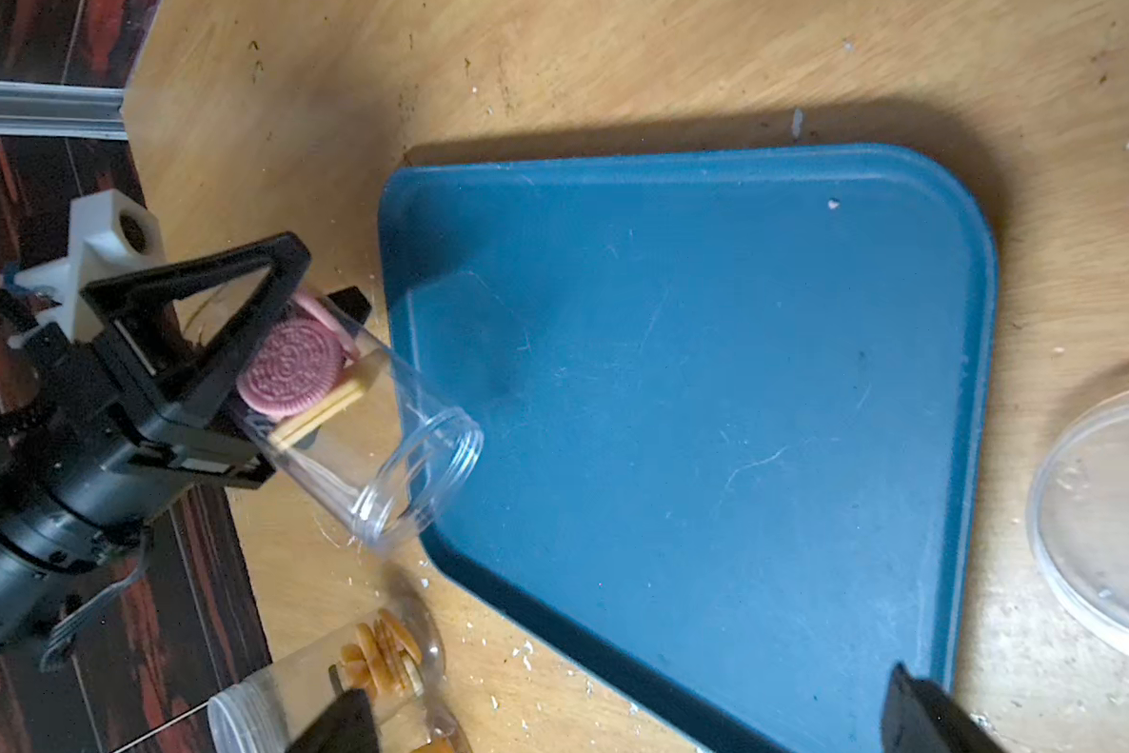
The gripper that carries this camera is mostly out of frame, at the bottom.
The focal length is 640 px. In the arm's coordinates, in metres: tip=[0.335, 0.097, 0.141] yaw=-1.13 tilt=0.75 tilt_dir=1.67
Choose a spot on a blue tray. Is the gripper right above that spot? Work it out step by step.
Blue tray: at (703, 330)
Going straight down, the gripper lands at: (919, 456)
Offset right in the picture: about -0.078 m
Offset up in the picture: about 0.026 m
Picture right, in the arm's axes = (cos(yaw), sin(yaw)) = (cos(-1.13), sin(-1.13)) = (0.427, -0.904)
Picture up, in the arm's axes = (-sin(yaw), cos(yaw)) = (0.904, 0.427)
Move = offset right * picture right + offset up * picture up = -0.078 * (0.427, -0.904) + 0.026 * (0.904, 0.427) = (-0.010, 0.082) m
Target = tip + move = (0.335, 0.097) + (-0.010, 0.082) = (0.325, 0.179) m
Length of the move = sqrt((-0.010)^2 + 0.082^2) = 0.083 m
Lined up (within 0.02 m)? 0.083 >= 0.02, so no
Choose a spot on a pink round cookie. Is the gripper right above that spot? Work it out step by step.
Pink round cookie: at (291, 374)
Going straight down, the gripper lands at: (919, 456)
Offset right in the picture: about -0.217 m
Offset up in the picture: about 0.003 m
Picture right, in the arm's axes = (cos(yaw), sin(yaw)) = (cos(-1.13), sin(-1.13)) = (0.427, -0.904)
Picture up, in the arm's axes = (-sin(yaw), cos(yaw)) = (0.904, 0.427)
Move = offset right * picture right + offset up * picture up = -0.217 * (0.427, -0.904) + 0.003 * (0.904, 0.427) = (-0.090, 0.197) m
Target = tip + move = (0.335, 0.097) + (-0.090, 0.197) = (0.245, 0.294) m
Length of the move = sqrt((-0.090)^2 + 0.197^2) = 0.217 m
Lined up (within 0.02 m)? 0.217 >= 0.02, so no
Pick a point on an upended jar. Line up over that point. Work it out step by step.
Upended jar: at (380, 656)
Going straight down, the gripper lands at: (919, 456)
Offset right in the picture: about -0.307 m
Offset up in the picture: about -0.206 m
Picture right, in the arm's axes = (cos(yaw), sin(yaw)) = (cos(-1.13), sin(-1.13)) = (0.427, -0.904)
Picture up, in the arm's axes = (-sin(yaw), cos(yaw)) = (0.904, 0.427)
Move = offset right * picture right + offset up * picture up = -0.307 * (0.427, -0.904) + (-0.206) * (0.904, 0.427) = (-0.317, 0.190) m
Target = tip + move = (0.335, 0.097) + (-0.317, 0.190) = (0.018, 0.287) m
Length of the move = sqrt((-0.317)^2 + 0.190^2) = 0.370 m
Lined up before moving (within 0.02 m)? 0.370 >= 0.02, so no
